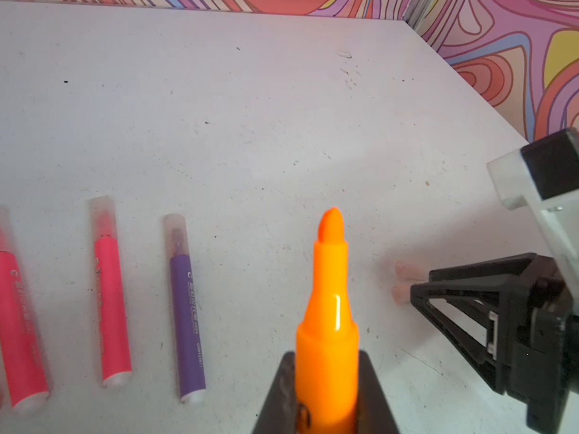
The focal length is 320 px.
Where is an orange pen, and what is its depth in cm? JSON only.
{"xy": [329, 332], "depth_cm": 7.2}
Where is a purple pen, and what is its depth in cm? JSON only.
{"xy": [190, 363], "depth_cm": 21.2}
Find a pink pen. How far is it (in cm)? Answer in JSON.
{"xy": [27, 381], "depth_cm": 18.0}
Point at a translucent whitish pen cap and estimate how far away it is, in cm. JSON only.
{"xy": [174, 222], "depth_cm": 27.3}
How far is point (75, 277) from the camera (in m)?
0.23
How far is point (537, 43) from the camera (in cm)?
61.4
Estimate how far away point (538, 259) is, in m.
0.22
